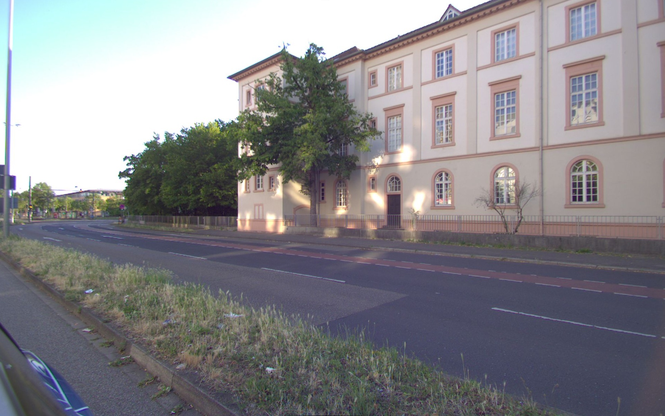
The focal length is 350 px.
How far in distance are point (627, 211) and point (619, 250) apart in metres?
4.39

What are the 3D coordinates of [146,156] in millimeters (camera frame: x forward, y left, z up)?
(38169, 19971, 5450)

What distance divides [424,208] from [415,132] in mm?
4864

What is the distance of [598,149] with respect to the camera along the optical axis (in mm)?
16207

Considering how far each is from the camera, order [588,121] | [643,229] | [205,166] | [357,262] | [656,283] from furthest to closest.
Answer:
[205,166]
[588,121]
[643,229]
[357,262]
[656,283]

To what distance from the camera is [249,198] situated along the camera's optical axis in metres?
28.0

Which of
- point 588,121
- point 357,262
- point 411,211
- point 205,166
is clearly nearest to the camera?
point 357,262

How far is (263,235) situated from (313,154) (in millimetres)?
8700

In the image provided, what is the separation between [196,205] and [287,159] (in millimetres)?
15836

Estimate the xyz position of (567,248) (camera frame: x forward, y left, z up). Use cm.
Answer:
(1353, -941, -159)

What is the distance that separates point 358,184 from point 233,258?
574 inches

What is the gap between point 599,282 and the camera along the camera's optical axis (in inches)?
309

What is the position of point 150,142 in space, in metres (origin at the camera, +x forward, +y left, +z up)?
(41.22, 21.12, 7.48)

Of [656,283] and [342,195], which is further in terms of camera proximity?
[342,195]

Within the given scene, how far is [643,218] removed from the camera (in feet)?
49.6

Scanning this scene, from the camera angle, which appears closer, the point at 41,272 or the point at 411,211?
the point at 41,272

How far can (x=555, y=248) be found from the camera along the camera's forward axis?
1379 centimetres

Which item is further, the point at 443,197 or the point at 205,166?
the point at 205,166

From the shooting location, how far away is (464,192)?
2037 centimetres

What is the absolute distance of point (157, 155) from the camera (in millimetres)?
38562

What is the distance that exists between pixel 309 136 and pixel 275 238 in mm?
6818

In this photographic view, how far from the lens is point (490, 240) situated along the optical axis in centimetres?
1544

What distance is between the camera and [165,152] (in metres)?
38.2
